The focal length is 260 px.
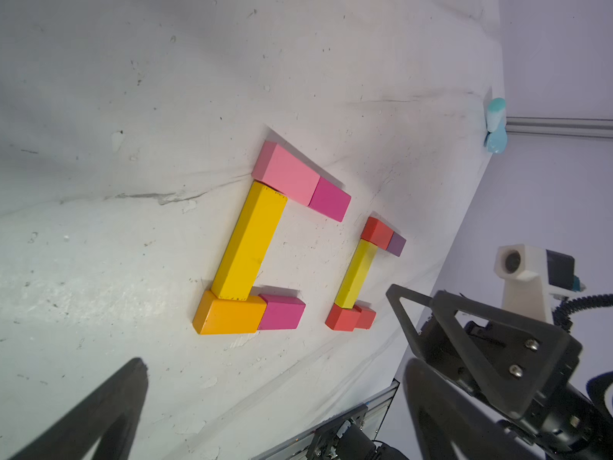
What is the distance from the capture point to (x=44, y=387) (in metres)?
0.14

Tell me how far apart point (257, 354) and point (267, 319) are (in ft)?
0.18

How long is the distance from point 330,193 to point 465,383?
199 mm

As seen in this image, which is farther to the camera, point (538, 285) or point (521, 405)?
point (538, 285)

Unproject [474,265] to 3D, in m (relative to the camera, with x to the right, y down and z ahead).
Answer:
(0.430, 0.085, 0.725)

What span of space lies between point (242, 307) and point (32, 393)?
0.14 meters

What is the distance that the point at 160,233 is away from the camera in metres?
0.16

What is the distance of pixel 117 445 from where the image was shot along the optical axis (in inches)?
2.94

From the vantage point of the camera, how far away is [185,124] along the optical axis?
0.501 feet

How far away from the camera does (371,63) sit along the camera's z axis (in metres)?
0.26

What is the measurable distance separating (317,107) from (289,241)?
0.12m

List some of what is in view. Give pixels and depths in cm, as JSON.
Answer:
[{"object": "dark purple block", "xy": [397, 244], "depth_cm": 41.7}]

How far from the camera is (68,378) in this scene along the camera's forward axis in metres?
0.15

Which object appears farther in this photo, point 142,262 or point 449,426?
point 142,262

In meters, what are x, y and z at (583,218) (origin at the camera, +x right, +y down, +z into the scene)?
(0.611, -0.025, 0.649)

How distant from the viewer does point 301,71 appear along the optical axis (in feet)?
0.67

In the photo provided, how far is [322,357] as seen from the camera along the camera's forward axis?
0.39 metres

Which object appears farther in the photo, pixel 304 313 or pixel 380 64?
pixel 304 313
